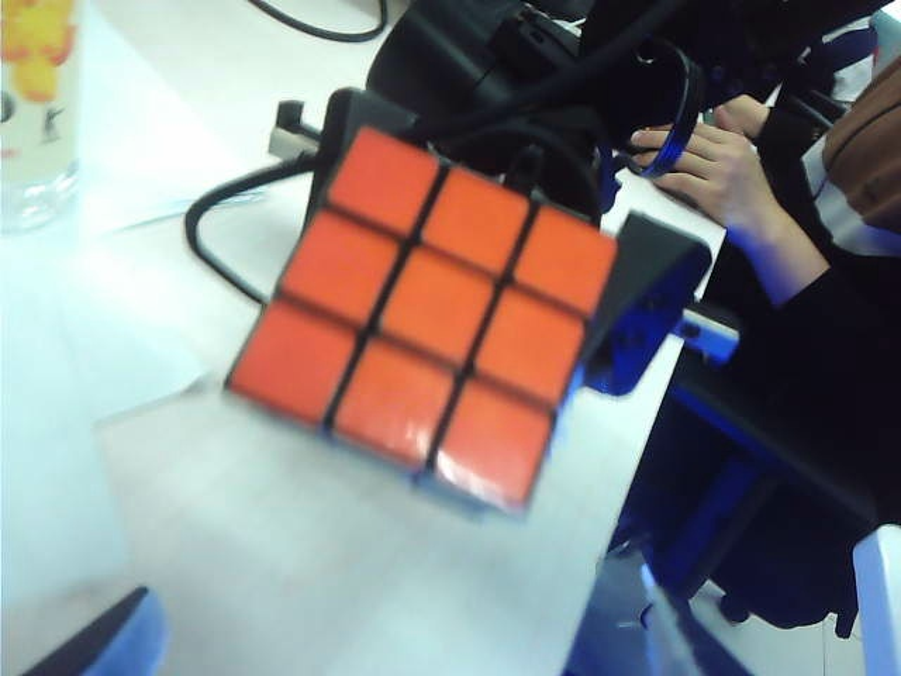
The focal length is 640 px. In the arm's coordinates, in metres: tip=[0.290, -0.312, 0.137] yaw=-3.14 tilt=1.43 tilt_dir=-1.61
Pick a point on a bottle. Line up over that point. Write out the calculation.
Bottle: pixel (38, 113)
Spot straight below the gripper: below the image
Error right in the image: about -0.146 m
Error up in the image: about 0.183 m
Image right, in the arm's axes = (cos(yaw), sin(yaw)) = (cos(-3.14), sin(-3.14)) = (-1.000, -0.002)
Image up, in the arm's axes = (-sin(yaw), cos(yaw)) = (0.002, -1.000)
Move = error right * image right + error up * image up = -0.146 * (-1.000, -0.002) + 0.183 * (0.002, -1.000) = (0.146, -0.183) m
Goal = tip + move = (0.290, -0.312) + (0.146, -0.183) = (0.436, -0.495) m
Distance to move = sqrt(0.146^2 + (-0.183)^2) = 0.234 m
Already lined up (within 0.02 m)? 0.234 >= 0.02, so no
